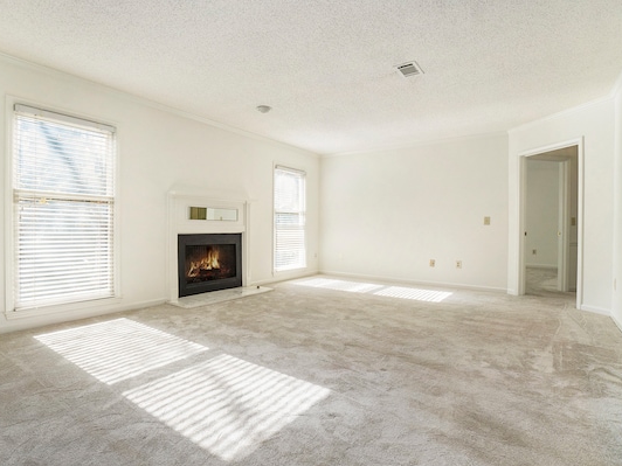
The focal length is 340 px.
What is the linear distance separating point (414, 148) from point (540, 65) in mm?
2981

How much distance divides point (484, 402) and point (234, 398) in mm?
1434

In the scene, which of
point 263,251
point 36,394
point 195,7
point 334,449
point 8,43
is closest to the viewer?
point 334,449

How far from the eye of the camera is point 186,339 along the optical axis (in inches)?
117

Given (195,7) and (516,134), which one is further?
(516,134)

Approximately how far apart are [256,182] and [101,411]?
4318 mm

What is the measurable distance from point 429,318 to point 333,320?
1079mm

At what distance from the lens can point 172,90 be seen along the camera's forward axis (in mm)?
3775

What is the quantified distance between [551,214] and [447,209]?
421 centimetres

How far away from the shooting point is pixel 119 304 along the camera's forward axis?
12.7 feet

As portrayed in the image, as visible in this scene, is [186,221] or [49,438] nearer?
[49,438]

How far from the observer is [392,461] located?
1457 millimetres

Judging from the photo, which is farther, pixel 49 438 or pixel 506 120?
pixel 506 120

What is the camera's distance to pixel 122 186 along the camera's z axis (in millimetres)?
3858

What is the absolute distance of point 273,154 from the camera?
6.01 meters

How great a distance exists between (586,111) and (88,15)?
5286mm

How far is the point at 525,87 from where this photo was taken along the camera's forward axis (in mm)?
3685

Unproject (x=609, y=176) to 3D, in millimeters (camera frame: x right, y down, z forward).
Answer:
(3423, -646, 4032)

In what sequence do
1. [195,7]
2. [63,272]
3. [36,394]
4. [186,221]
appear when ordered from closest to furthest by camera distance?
[36,394] → [195,7] → [63,272] → [186,221]

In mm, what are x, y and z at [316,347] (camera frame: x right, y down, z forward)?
(39, 951, 2831)

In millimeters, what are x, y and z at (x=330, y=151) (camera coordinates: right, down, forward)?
(379, -1656, 6868)

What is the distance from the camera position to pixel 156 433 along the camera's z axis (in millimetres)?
1602

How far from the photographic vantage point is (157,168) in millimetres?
4229
